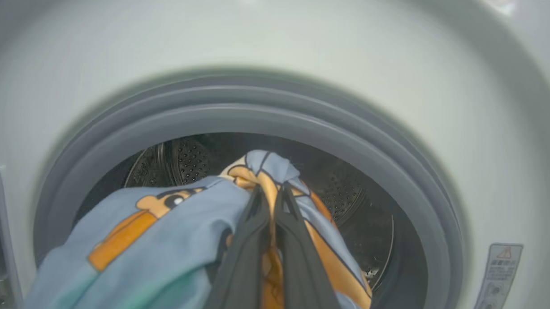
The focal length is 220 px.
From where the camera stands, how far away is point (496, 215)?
11.8 cm

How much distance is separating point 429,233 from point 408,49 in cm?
10.2

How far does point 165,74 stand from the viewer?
9.2cm

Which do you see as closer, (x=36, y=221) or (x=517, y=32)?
(x=517, y=32)

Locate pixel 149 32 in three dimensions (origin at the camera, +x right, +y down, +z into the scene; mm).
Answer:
(-51, -50, 86)

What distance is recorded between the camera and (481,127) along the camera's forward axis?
0.099 metres

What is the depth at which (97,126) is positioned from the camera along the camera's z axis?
10.0cm

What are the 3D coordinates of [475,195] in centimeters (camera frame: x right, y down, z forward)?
(10.7, 2.2, 11.2)

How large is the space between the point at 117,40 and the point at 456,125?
0.504 ft

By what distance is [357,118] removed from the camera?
0.318ft

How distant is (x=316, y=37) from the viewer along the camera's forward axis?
0.283 ft

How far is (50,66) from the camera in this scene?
3.56 inches

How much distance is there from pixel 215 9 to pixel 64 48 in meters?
0.068

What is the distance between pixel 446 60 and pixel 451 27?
0.013m

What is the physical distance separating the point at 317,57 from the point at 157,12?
0.066 meters

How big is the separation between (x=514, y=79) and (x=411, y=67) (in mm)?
49

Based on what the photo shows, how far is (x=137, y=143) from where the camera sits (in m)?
0.105

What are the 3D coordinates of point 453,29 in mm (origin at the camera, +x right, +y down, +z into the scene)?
(73, -51, 83)

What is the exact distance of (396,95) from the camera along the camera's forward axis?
9.4 centimetres

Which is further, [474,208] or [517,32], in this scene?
[474,208]

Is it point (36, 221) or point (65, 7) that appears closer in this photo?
point (65, 7)
